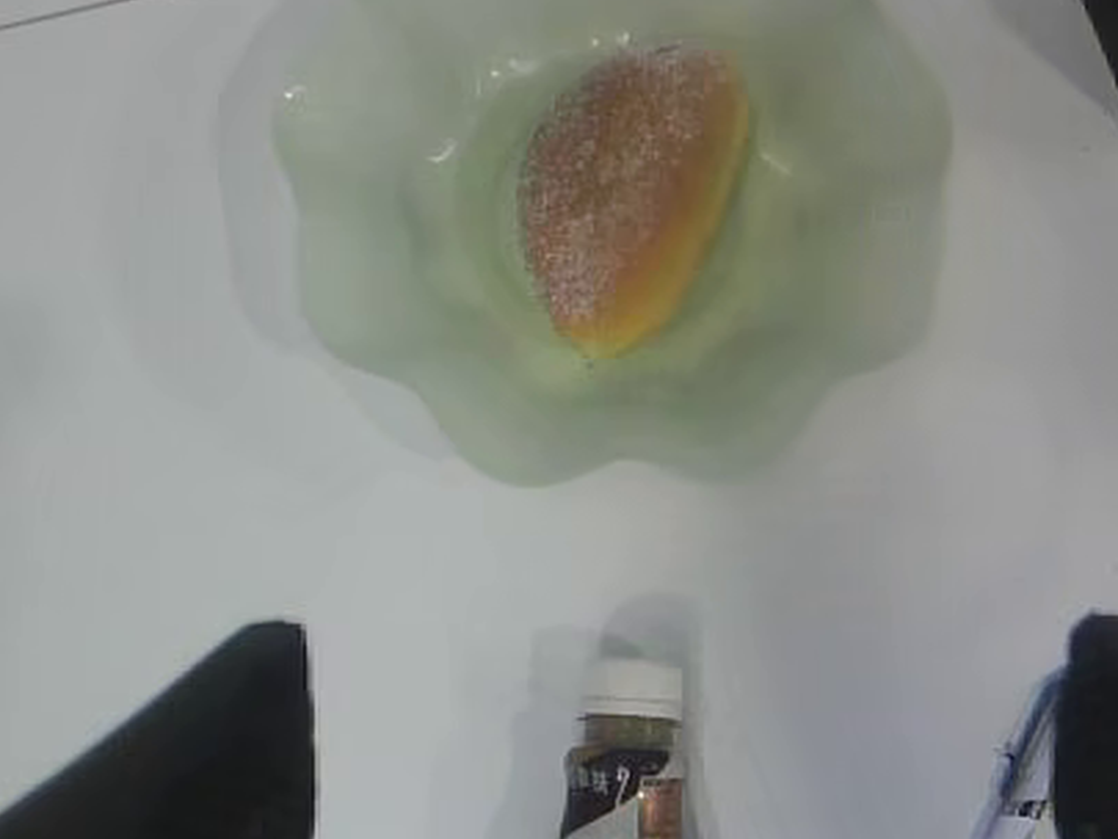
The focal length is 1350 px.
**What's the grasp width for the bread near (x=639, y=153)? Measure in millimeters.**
67

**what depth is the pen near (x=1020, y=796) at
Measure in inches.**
17.4

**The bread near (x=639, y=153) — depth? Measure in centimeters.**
42.4

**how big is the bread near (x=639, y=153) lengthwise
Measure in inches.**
4.1

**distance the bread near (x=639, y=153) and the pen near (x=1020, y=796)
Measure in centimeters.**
24.0

